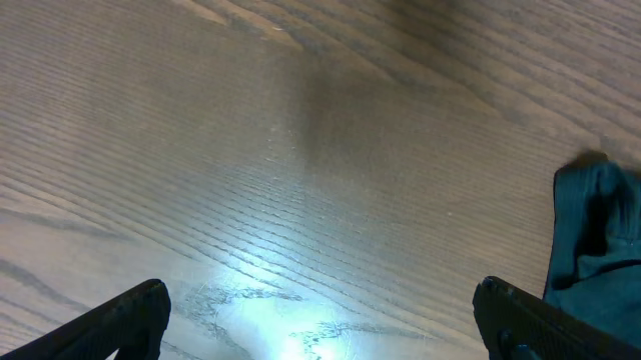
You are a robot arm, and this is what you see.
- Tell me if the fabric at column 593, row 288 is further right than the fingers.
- yes
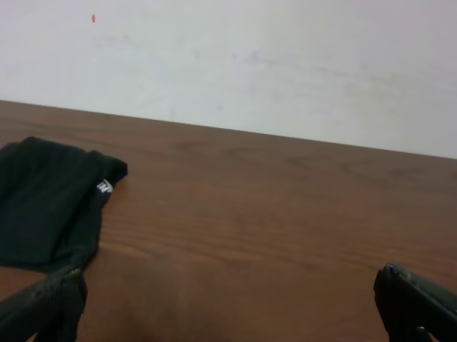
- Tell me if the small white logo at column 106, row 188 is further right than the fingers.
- no
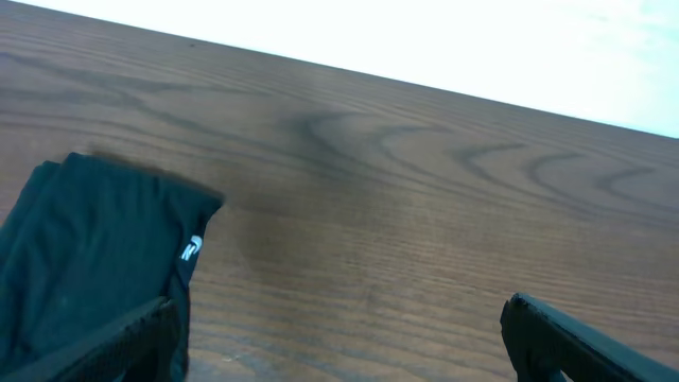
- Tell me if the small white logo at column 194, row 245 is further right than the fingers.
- no
